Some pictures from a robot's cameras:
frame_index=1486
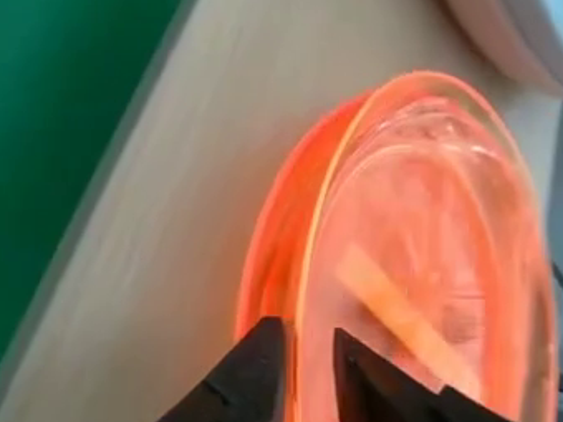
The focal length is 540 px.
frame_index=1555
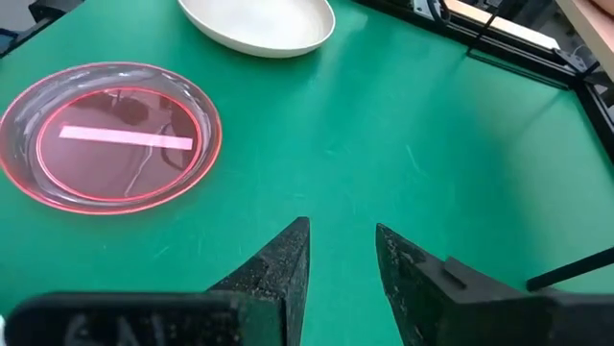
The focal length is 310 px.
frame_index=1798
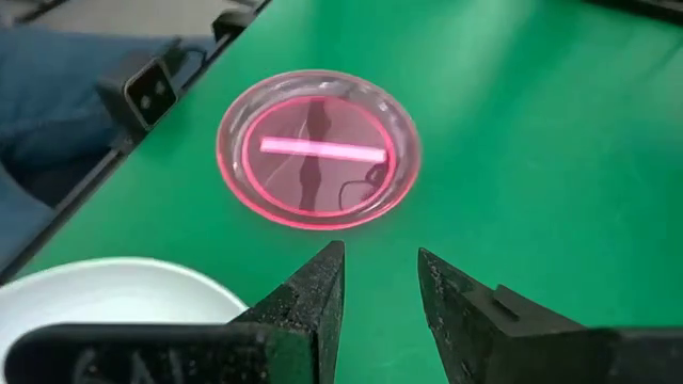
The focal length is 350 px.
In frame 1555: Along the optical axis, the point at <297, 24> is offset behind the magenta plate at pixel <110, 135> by 15.7 centimetres.
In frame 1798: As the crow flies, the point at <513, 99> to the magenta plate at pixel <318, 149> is 20.6 centimetres.
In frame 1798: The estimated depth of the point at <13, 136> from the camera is 34.3 centimetres.
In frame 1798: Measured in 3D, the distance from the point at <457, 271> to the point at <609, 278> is 23.1 centimetres.
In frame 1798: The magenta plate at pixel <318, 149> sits 28.0 centimetres from the camera.
